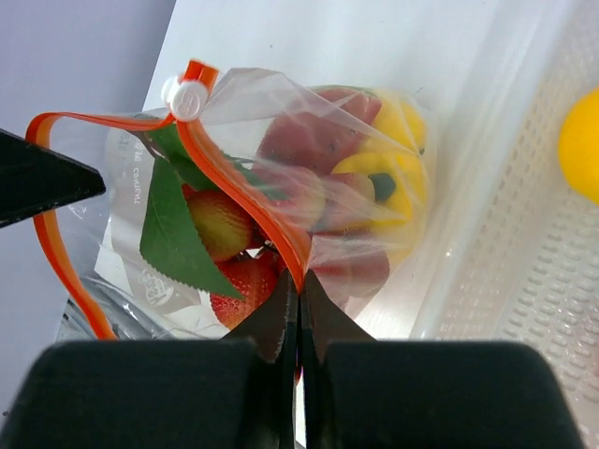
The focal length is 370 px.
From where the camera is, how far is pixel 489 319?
0.30m

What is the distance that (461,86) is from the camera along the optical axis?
0.35 meters

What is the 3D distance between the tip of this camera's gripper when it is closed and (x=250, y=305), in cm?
3.5

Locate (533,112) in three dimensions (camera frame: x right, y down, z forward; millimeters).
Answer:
(150, -75, 236)

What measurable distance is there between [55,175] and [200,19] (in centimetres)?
48.0

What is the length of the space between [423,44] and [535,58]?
0.17 metres

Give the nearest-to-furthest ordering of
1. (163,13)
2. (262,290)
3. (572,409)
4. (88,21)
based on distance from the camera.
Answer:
(262,290) < (572,409) < (88,21) < (163,13)

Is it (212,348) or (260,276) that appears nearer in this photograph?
(212,348)

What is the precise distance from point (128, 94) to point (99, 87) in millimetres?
50

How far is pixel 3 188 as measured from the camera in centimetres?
18.1

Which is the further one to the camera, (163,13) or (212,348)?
(163,13)

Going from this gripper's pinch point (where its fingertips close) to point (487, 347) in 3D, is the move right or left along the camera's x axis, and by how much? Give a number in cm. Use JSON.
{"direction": "right", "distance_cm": 1.9}

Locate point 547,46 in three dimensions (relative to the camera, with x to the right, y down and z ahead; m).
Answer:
(0.154, -0.115, 0.228)

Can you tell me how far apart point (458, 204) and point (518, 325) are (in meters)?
0.12

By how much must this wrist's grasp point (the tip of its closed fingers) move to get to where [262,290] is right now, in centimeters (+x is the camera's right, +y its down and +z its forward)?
(-1.7, 0.9, 2.1)

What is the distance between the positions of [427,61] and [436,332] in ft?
0.90

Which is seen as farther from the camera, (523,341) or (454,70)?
(454,70)

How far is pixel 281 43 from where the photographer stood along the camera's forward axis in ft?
1.56

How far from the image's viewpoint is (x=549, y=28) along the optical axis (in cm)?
22.8

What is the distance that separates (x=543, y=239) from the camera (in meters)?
0.30

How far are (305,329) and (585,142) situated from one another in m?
0.26

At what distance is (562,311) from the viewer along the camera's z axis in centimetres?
28.5

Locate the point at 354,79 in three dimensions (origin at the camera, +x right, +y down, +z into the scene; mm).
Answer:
(58, -169, 413)

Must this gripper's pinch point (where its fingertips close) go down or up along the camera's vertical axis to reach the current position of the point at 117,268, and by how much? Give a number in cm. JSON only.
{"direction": "down", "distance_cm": 4.9}

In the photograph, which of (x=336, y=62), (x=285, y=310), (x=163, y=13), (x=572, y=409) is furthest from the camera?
(x=163, y=13)

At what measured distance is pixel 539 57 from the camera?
0.754 feet

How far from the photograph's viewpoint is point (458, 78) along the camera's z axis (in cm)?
35.3
